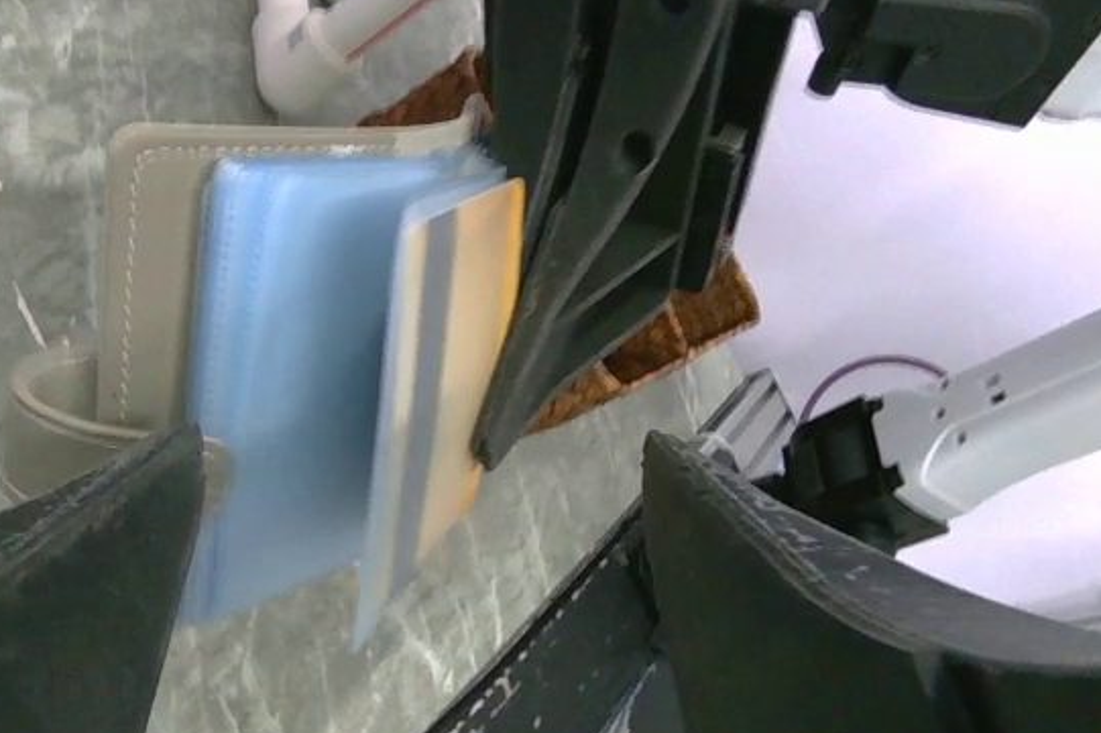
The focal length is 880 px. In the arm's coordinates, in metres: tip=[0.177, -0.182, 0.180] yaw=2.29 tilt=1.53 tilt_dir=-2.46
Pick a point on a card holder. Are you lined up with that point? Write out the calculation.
Card holder: at (279, 359)
Spot straight below the gripper: (291, 505)
Offset right in the image ≈ -0.019 m
Offset up in the image ≈ 0.016 m
Image right, in the arm's axes = (cos(yaw), sin(yaw)) = (cos(2.29), sin(2.29)) = (-0.659, 0.752)
Image up, in the arm's axes = (-sin(yaw), cos(yaw)) = (-0.752, -0.659)
Move = offset right × image right + offset up × image up = -0.019 × (-0.659, 0.752) + 0.016 × (-0.752, -0.659) = (0.000, -0.025) m
Target = tip + move = (0.177, -0.182) + (0.000, -0.025) = (0.177, -0.207) m
Distance to move = √(0.000² + (-0.025)²) = 0.025 m
Lined up (within 0.02 m)? 0.025 ≥ 0.02, so no
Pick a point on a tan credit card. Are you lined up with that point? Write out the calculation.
Tan credit card: at (456, 328)
Spot straight below the gripper: (291, 505)
Offset right in the image ≈ 0.013 m
Offset up in the image ≈ 0.035 m
Image right, in the arm's axes = (cos(yaw), sin(yaw)) = (cos(2.29), sin(2.29)) = (-0.659, 0.752)
Image up, in the arm's axes = (-sin(yaw), cos(yaw)) = (-0.752, -0.659)
Move = offset right × image right + offset up × image up = 0.013 × (-0.659, 0.752) + 0.035 × (-0.752, -0.659) = (-0.035, -0.013) m
Target = tip + move = (0.177, -0.182) + (-0.035, -0.013) = (0.142, -0.195) m
Distance to move = √((-0.035)² + (-0.013)²) = 0.037 m
Lined up (within 0.02 m)? 0.037 ≥ 0.02, so no
